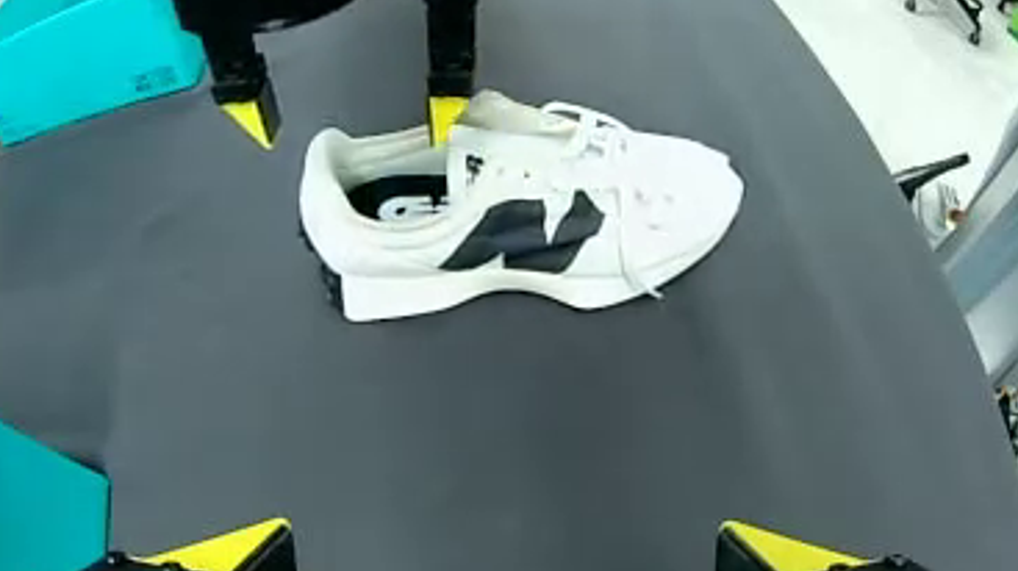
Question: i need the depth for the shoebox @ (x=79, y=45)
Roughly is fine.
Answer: Around 43 cm.

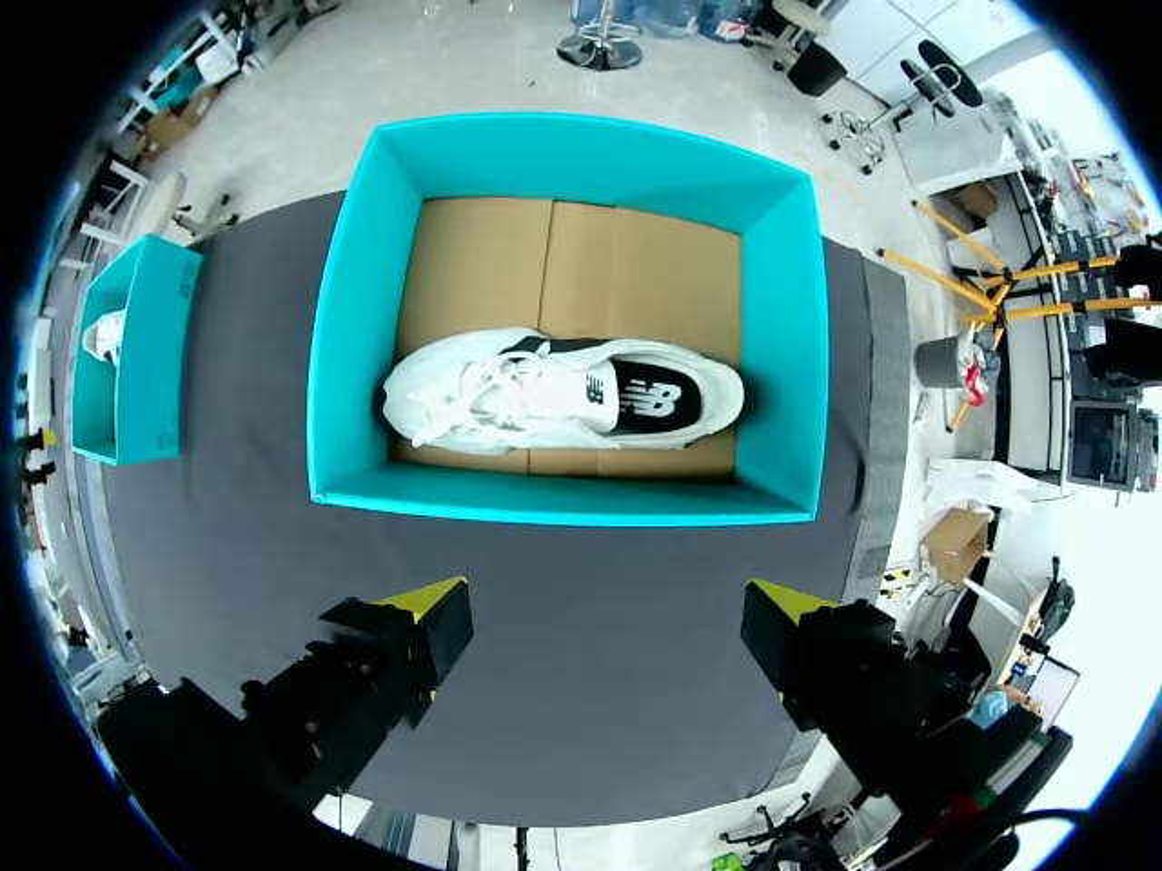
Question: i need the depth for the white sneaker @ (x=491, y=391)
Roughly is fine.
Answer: Around 26 cm.

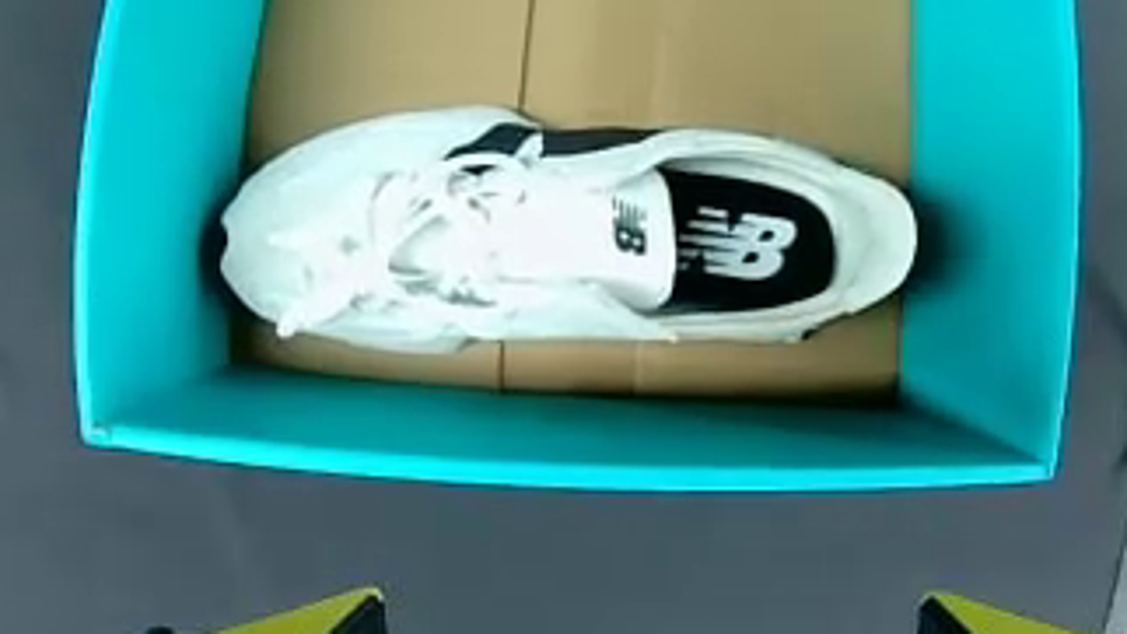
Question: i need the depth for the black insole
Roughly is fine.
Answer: Around 32 cm.

